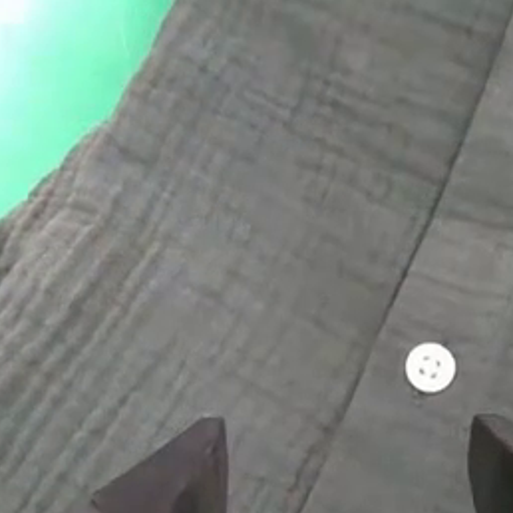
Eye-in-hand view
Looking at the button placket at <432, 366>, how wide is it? about 1.1 centimeters
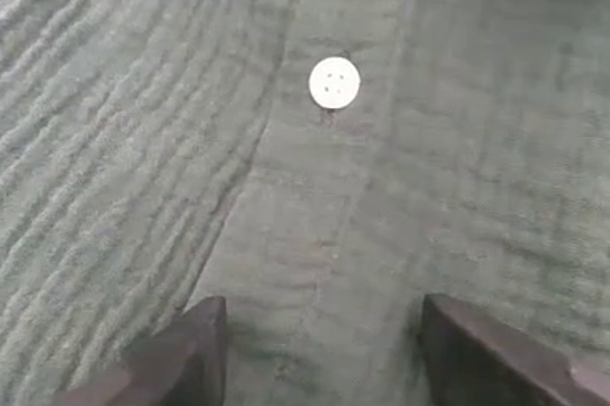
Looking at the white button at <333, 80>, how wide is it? about 1.1 centimeters
